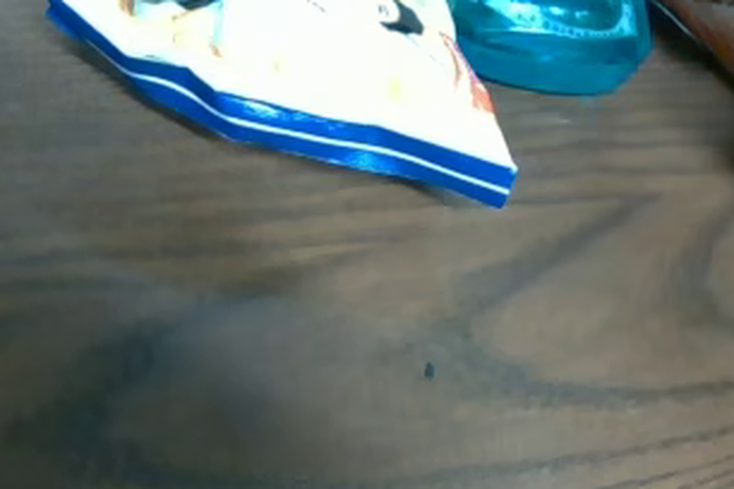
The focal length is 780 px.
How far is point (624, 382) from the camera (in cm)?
25.7
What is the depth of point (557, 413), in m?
0.246
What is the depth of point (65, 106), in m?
0.235
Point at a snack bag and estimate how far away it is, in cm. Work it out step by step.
Location: (291, 49)
Opposite edges: (58, 25), (452, 25)
Size in the image = 452 - 58 = 394 px
Real size ≈ 11.7 cm
Distance = focal length · real size / size in the image = 780 · 11.7 / 394 = 23.2 cm
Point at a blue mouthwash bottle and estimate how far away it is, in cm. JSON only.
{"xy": [545, 3], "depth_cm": 26.7}
